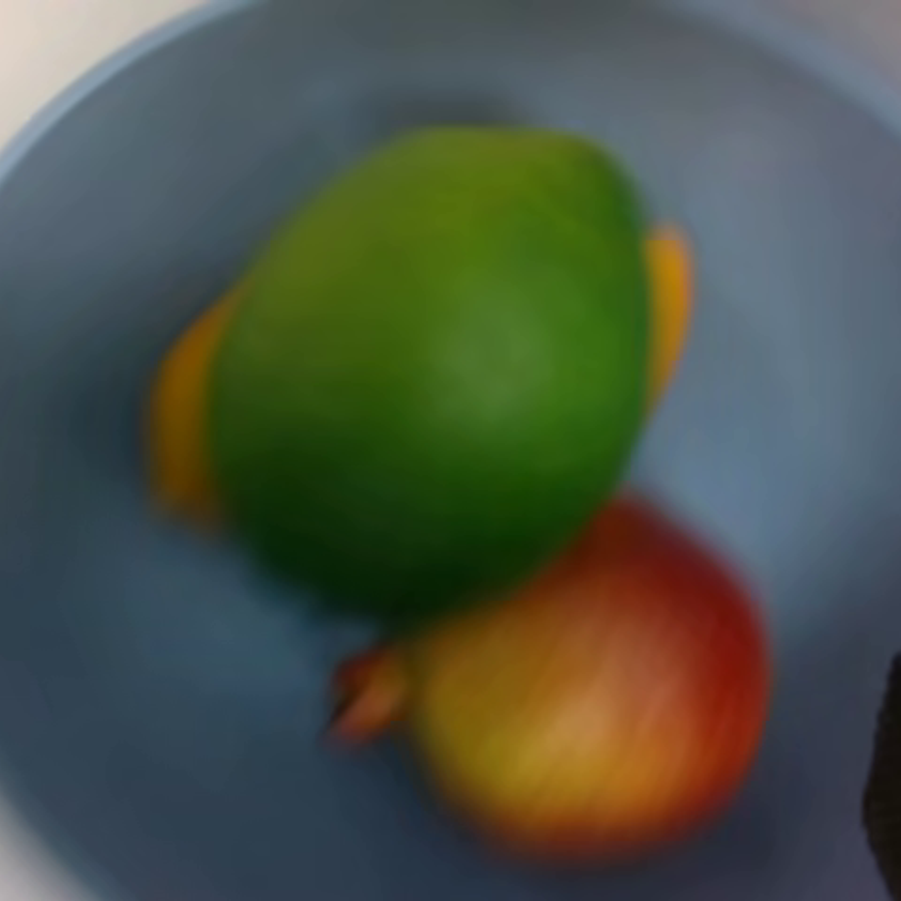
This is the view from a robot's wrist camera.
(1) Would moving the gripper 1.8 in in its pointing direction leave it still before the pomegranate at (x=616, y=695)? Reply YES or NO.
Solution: YES.
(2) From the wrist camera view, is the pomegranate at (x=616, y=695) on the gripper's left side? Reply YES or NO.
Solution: NO.
